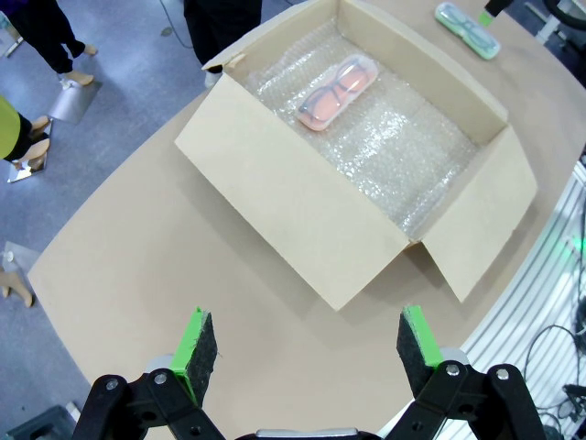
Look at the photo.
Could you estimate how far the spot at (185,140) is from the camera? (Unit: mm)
458

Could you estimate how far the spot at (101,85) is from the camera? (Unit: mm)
1625

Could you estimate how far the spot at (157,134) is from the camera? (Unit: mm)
527

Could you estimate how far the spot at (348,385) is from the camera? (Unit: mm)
434

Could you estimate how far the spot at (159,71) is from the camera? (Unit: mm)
1629

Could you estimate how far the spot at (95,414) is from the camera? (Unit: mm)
72

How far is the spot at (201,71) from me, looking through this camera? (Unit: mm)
1617

